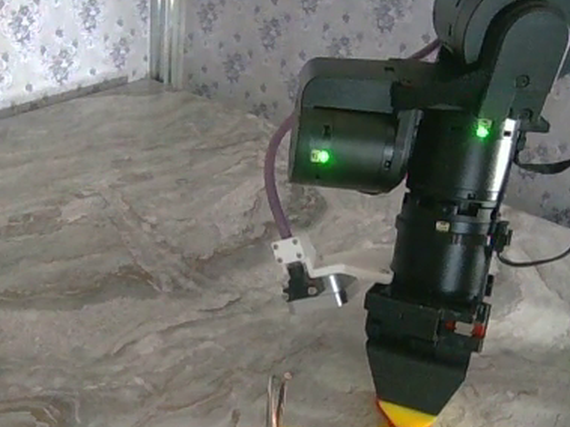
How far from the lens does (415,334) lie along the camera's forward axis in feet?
1.09

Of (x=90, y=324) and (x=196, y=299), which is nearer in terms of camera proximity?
(x=90, y=324)

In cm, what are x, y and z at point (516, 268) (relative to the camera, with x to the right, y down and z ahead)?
(22.8, 5.5, 59.0)

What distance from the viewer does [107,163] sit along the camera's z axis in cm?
66.4

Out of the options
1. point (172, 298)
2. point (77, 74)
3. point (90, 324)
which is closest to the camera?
point (90, 324)

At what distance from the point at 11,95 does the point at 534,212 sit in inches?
27.73

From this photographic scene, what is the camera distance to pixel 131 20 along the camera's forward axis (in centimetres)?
92.1

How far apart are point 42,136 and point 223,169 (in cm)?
22.4

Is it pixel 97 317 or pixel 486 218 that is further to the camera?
pixel 97 317

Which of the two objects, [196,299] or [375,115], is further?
[196,299]

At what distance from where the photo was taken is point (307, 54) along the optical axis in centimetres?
87.6

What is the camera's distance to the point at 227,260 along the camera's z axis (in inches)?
20.82

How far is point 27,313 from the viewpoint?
0.43 metres

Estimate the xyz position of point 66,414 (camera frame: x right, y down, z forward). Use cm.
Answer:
(-13.7, 12.6, 35.8)

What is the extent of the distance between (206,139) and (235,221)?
0.669 feet

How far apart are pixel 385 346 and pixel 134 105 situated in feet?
1.95

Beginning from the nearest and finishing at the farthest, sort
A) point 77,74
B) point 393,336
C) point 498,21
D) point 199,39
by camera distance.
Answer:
point 498,21 → point 393,336 → point 77,74 → point 199,39

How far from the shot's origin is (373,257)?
0.56m

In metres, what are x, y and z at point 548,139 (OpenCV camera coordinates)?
(0.321, -0.090, 0.740)

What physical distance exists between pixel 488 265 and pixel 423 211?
5.0 centimetres

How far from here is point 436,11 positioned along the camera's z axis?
334mm

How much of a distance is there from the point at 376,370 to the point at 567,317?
0.27 m

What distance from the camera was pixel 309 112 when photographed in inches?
12.62
